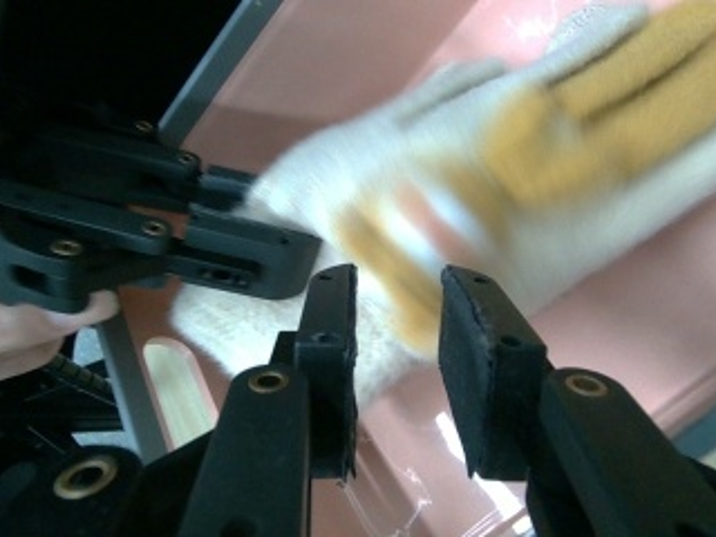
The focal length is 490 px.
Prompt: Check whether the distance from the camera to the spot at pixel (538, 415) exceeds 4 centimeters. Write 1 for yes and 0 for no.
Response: 1

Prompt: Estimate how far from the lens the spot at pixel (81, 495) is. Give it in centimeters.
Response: approximately 5 centimeters

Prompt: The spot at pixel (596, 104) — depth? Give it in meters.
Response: approximately 0.15 meters

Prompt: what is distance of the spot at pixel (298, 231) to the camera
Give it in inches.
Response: approximately 6 inches

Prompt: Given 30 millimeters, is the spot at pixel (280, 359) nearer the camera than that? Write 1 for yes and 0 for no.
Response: 0

